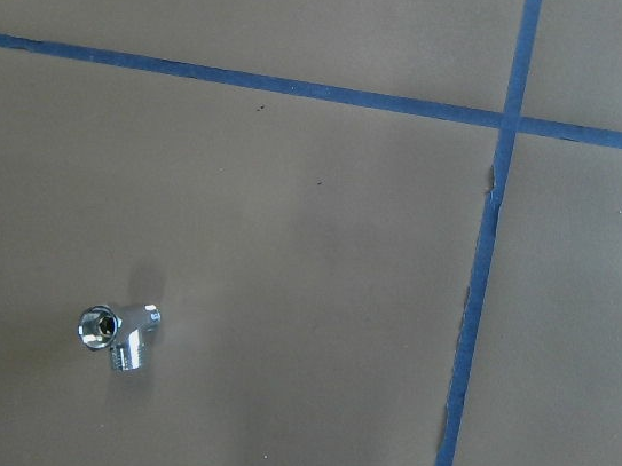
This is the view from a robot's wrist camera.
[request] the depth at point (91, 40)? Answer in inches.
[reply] It's about 14.9in away.
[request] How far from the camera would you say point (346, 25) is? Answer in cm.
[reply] Approximately 35.1cm.
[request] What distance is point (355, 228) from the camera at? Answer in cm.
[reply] Roughly 34.0cm.
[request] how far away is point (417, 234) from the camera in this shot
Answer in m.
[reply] 0.334m or so.
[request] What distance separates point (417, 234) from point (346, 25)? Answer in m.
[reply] About 0.147m, straight-line.
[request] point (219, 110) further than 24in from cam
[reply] No
